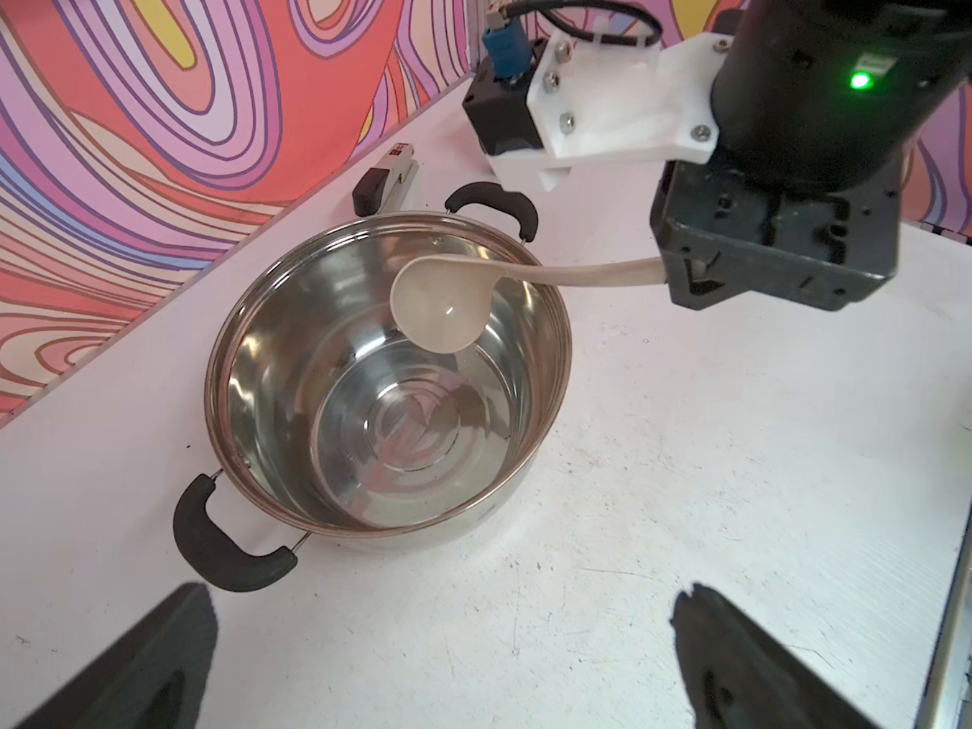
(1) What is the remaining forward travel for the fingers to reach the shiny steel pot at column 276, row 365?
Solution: About 287 millimetres.
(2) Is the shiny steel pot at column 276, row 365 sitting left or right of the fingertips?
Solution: Left!
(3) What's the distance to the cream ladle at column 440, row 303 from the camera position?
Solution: Somewhere near 383 millimetres.
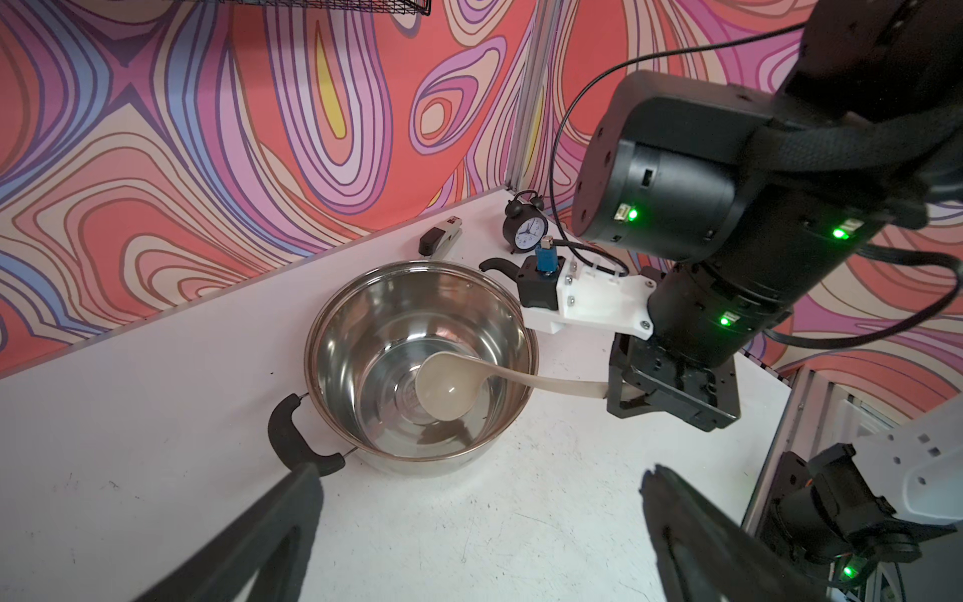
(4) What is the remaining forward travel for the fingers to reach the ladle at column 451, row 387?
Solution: About 242 millimetres.
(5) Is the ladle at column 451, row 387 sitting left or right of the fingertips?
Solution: Left!
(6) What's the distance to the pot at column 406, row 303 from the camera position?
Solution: Somewhere near 480 millimetres.
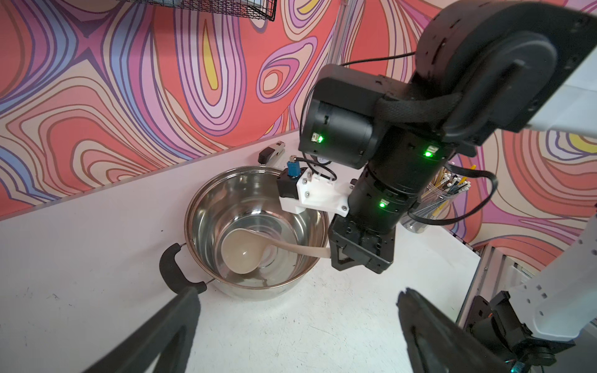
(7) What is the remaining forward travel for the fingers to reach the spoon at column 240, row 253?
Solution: About 228 millimetres.
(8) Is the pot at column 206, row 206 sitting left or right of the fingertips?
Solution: Left!
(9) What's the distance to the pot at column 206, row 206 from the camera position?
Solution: Somewhere near 409 millimetres.
